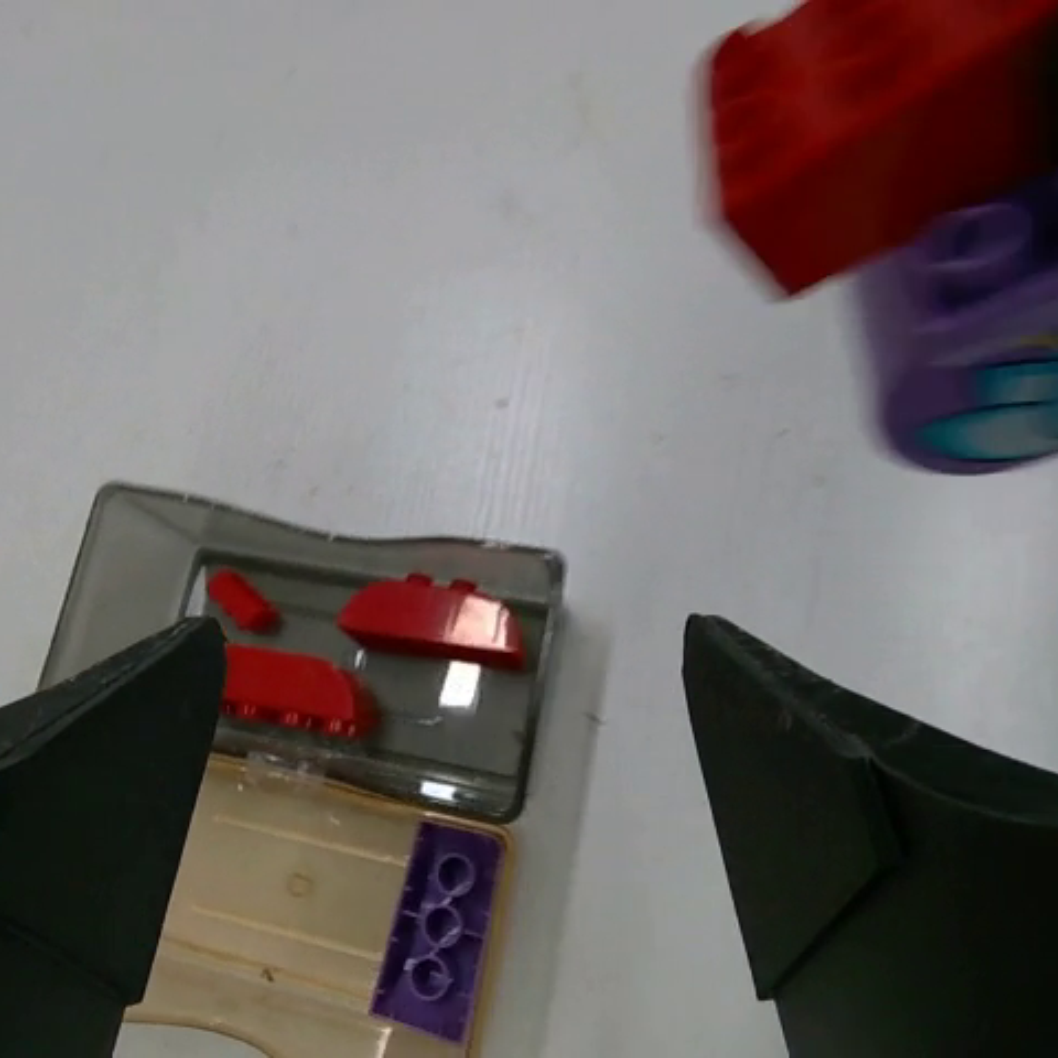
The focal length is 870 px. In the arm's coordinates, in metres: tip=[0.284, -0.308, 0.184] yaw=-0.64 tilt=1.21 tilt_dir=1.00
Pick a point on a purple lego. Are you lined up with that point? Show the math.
Purple lego: at (426, 981)
Spot straight below the gripper: (551, 730)
Gap right in the picture ≈ -0.040 m
Gap up in the picture ≈ -0.080 m
Picture right, in the arm's axes = (cos(yaw), sin(yaw)) = (cos(-0.64), sin(-0.64)) = (0.802, -0.597)
Picture up, in the arm's axes = (-sin(yaw), cos(yaw)) = (0.597, 0.802)
Move = gap right * picture right + gap up * picture up = -0.040 * (0.802, -0.597) + (-0.080) * (0.597, 0.802) = (-0.080, -0.040) m
Target = tip + move = (0.284, -0.308) + (-0.080, -0.040) = (0.204, -0.348) m
Distance to move = sqrt((-0.080)^2 + (-0.040)^2) = 0.089 m
Lined up (within 0.02 m)? 0.089 >= 0.02, so no
